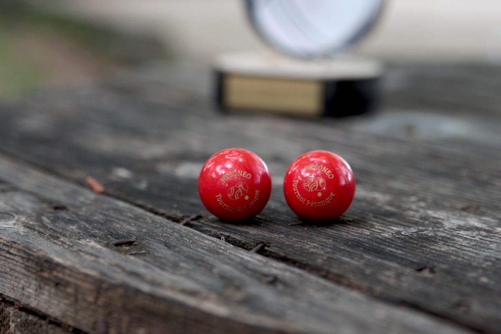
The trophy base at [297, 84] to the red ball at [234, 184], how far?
9.3 inches.
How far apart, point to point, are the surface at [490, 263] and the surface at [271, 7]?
12.6 inches.
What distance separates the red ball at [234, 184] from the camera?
13.5 inches.
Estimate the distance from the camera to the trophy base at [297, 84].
22.3 inches.
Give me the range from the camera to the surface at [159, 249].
12.6 inches.
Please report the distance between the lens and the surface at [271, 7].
23.2 inches.
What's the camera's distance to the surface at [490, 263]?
12.4 inches.
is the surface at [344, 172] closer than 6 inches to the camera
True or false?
False.
